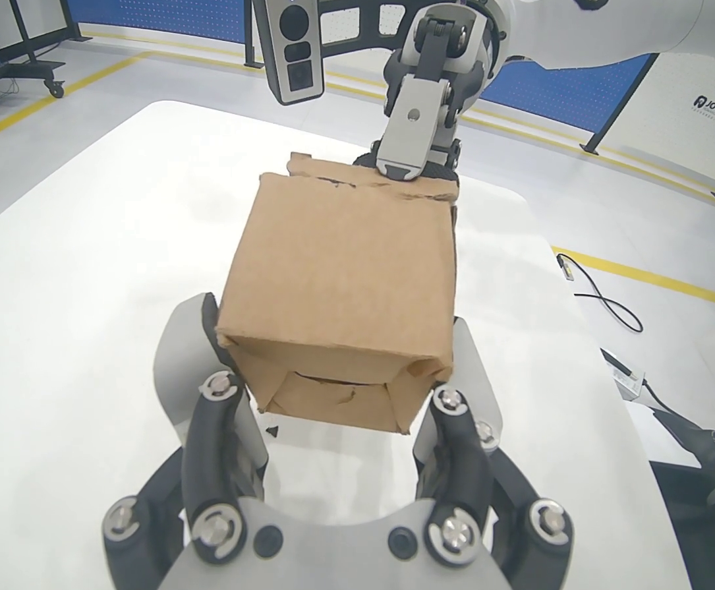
Query: I'm trying to figure out if point (451, 407) or point (329, 480) is closer to the camera. Which? Answer in JSON.
Result: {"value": "point (451, 407)"}
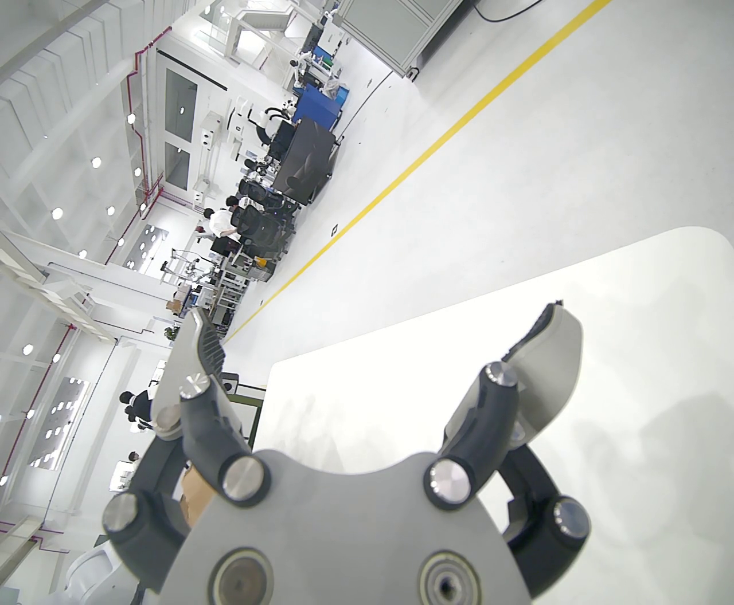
Query: I'm trying to figure out if point (545, 160) or point (351, 239) is closer to the camera. Which? Answer in JSON.
Result: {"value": "point (545, 160)"}
